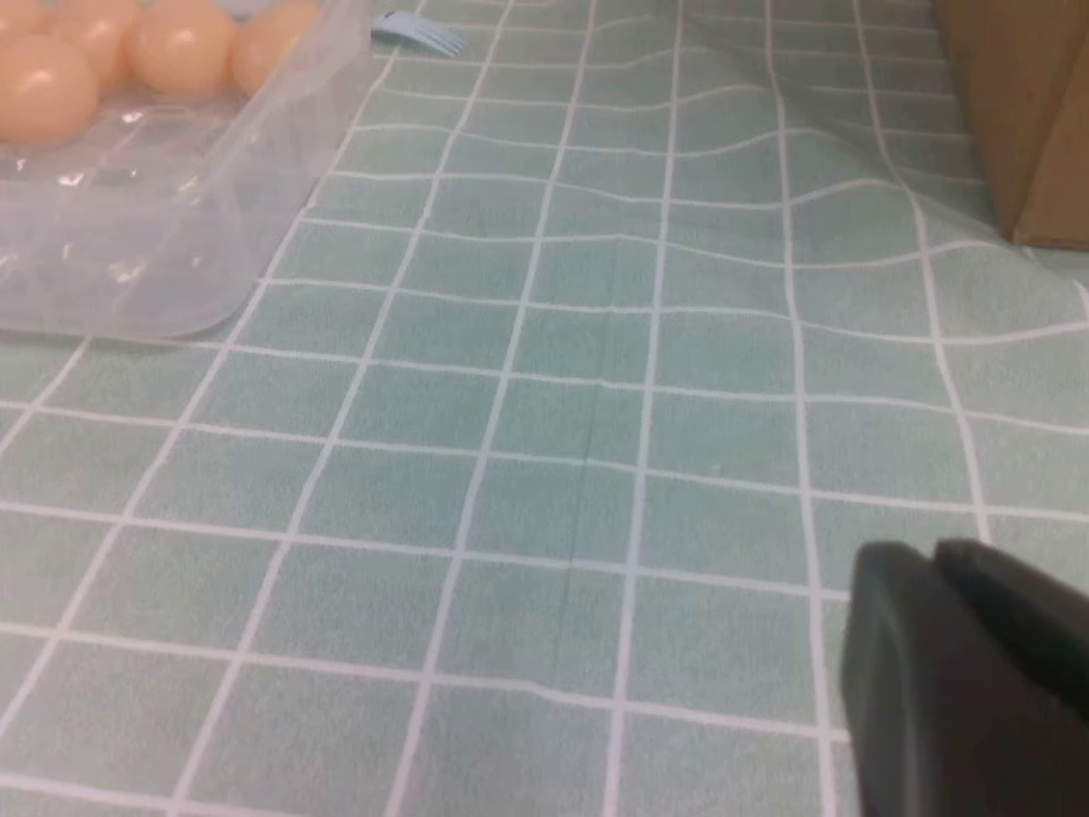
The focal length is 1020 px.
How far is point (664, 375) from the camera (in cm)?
33.1
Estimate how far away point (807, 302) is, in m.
0.35
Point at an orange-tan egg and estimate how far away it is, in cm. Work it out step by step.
Position in the image: (46, 80)
Opposite edges: (49, 38), (49, 143)
Size in pixels = 143 − 38 = 105 px
Actual size ≈ 4.4 cm
Depth = focal length × actual size / size in pixels = 1020 × 4.4 / 105 = 42.7 cm
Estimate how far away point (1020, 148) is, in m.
0.36
